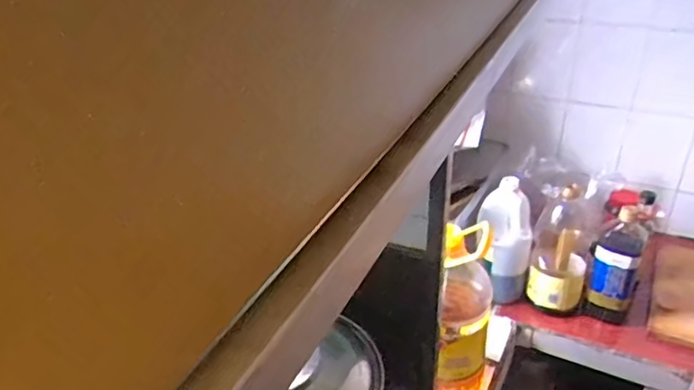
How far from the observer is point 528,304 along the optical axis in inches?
46.03

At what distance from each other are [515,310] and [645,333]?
24.5 centimetres

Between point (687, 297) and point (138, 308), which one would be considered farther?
point (687, 297)

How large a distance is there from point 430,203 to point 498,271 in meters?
0.50

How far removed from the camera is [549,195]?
1.25 m

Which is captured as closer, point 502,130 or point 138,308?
point 138,308

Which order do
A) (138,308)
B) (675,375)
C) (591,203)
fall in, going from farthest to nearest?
(591,203) > (675,375) > (138,308)

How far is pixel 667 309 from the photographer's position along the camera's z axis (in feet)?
3.64

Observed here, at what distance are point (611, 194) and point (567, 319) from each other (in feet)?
1.06

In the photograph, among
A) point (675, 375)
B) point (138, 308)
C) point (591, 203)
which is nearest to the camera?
point (138, 308)

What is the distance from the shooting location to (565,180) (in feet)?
4.35

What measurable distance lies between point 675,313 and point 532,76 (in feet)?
2.26

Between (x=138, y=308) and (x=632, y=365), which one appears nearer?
(x=138, y=308)

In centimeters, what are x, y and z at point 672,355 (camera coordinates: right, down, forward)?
(61.6, 30.4, 105.8)

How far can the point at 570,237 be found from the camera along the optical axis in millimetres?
1074

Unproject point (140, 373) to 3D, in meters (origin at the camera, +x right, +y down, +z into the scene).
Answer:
(-0.312, 0.270, 0.845)

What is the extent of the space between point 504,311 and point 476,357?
229 mm

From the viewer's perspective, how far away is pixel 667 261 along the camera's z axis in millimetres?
1218

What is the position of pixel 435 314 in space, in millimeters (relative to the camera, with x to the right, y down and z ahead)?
(138, 186, 870)

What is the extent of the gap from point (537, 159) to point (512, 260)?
296 millimetres

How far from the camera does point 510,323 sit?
3.729 ft

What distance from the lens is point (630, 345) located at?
3.537ft

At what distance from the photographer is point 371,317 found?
0.88m
